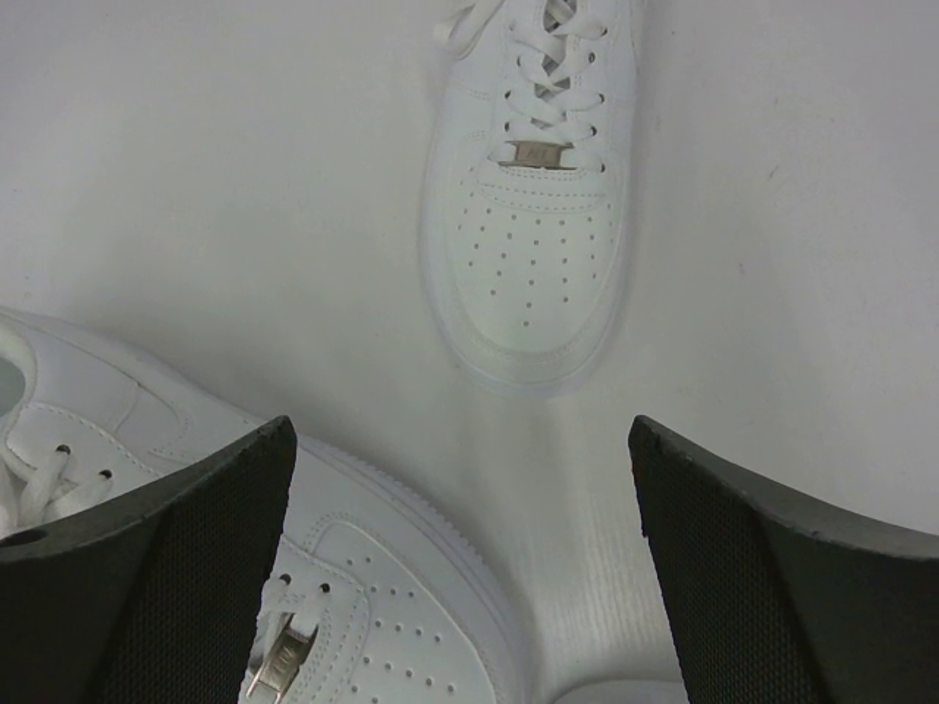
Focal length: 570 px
To back off from the shoe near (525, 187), should the gripper slide right or left? Left.
Is the white sneaker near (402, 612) currently positioned left of the claw? Yep.
If the robot picked up the white sneaker and carried it over to the shoe, would it move up or down in the image? Up.
